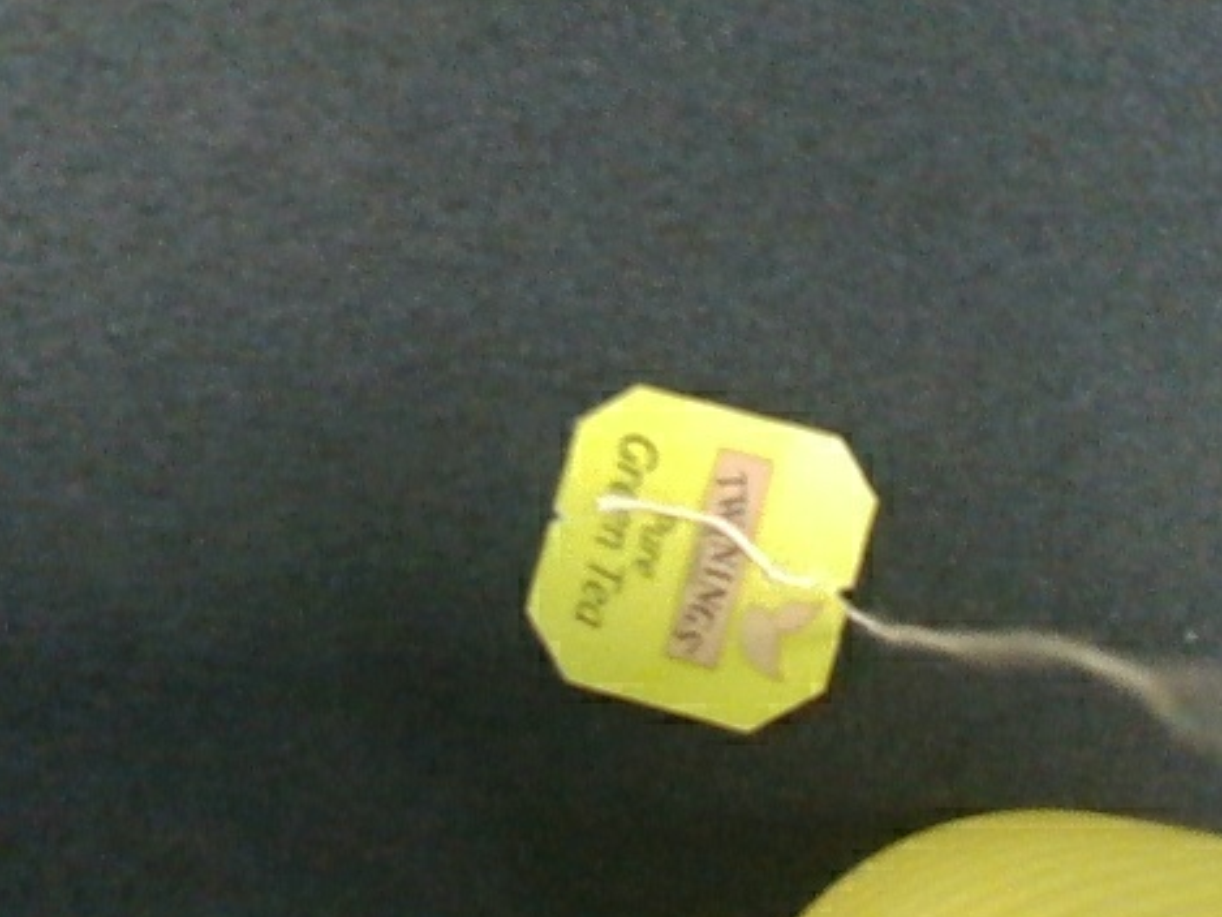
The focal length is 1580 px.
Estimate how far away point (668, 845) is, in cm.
14.7
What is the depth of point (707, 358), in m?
0.15
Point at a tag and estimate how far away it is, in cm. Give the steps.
Pixel: (650, 610)
Opposite edges: (660, 707), (740, 412)
Apparent size = √((740 - 660)² + (707 - 412)²) = 306 px
Physical size ≈ 2.8 cm
Distance from the camera = focal length × physical size / apparent size = 1580 × 2.8 / 306 = 14.5 cm
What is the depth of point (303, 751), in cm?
14.8
